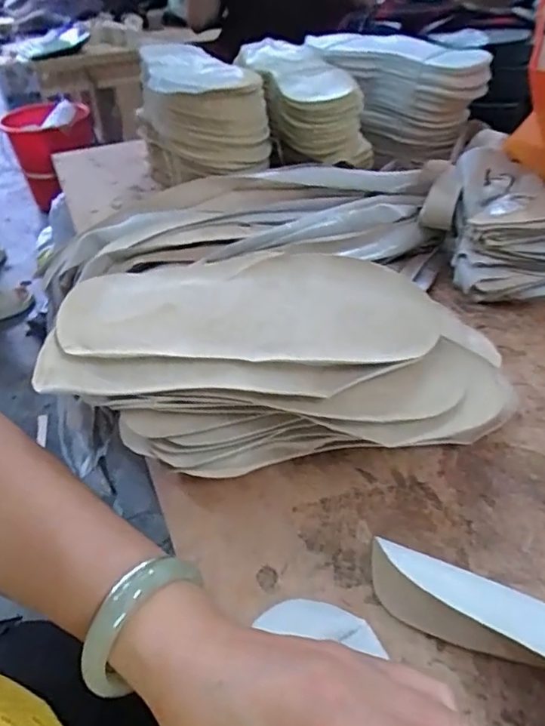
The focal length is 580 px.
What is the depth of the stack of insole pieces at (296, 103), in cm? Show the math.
Opposite edges: (242, 46), (371, 167)
Physical span ≈ 21.0 cm
Span in pixels = √((371 - 242)² + (167 - 46)²) = 177 px
Depth = focal length · physical span / span in pixels = 580 · 21.0 / 177 = 68.8 cm
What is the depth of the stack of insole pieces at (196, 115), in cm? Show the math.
Opposite edges: (179, 43), (179, 183)
Physical span ≈ 16.7 cm
Span in pixels = 183 - 43 = 140 px
Depth = focal length · physical span / span in pixels = 580 · 16.7 / 140 = 69.2 cm
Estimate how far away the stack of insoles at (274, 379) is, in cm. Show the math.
Opposite edges: (39, 392), (485, 336)
Physical span ≈ 30.4 cm
Span in pixels = √((485 - 39)² + (392 - 336)²) = 450 px
Depth = focal length · physical span / span in pixels = 580 · 30.4 / 450 = 39.2 cm
